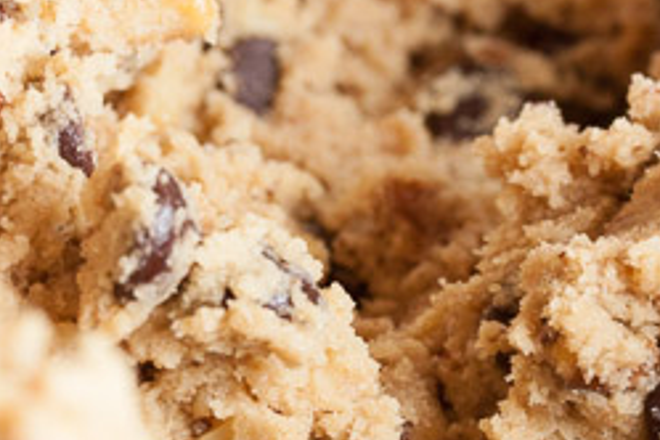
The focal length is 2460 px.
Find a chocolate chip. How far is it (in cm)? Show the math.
Location: (155, 239)
Endpoints: (128, 300), (178, 184)
Apparent size = √((178 - 128)² + (300 - 184)²) = 126 px
Real size ≈ 1.1 cm
Depth = focal length · real size / apparent size = 2460 · 1.1 / 126 = 21.5 cm
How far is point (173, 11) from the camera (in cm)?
23.7
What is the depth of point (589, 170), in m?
0.24
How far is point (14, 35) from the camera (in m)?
0.23
